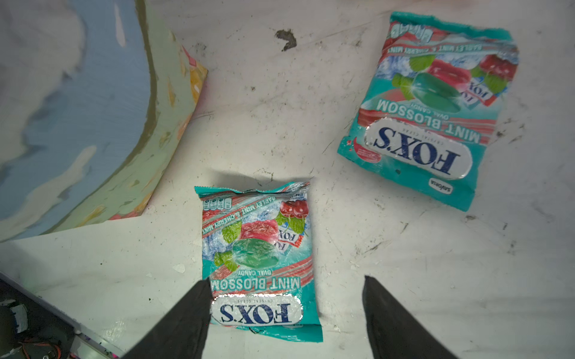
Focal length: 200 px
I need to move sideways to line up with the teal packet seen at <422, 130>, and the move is 13.4 cm to the right.
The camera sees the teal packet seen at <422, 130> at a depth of 19.2 cm.
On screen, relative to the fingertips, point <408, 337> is lower.
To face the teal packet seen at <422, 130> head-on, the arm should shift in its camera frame up.
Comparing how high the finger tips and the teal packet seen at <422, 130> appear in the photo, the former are lower.
